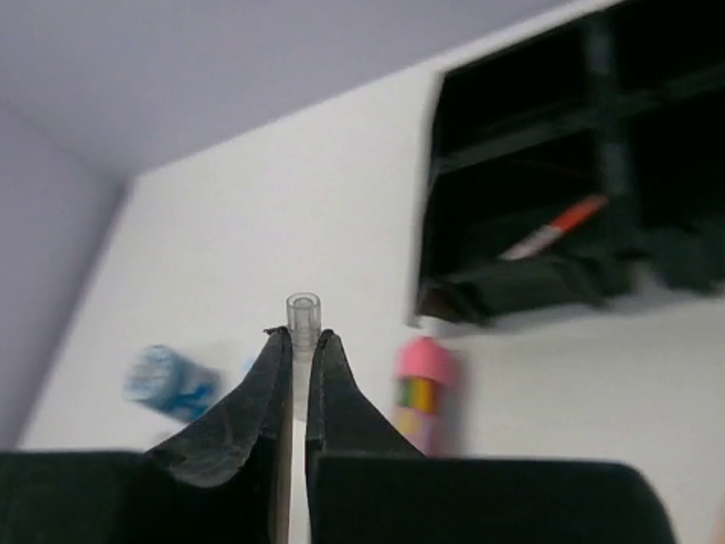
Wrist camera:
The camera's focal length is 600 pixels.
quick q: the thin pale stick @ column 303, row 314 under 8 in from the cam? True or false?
true

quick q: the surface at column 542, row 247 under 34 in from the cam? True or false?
true

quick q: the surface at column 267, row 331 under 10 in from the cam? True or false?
false

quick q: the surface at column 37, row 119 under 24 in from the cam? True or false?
false

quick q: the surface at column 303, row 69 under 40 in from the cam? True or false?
true

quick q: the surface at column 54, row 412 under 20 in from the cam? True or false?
false

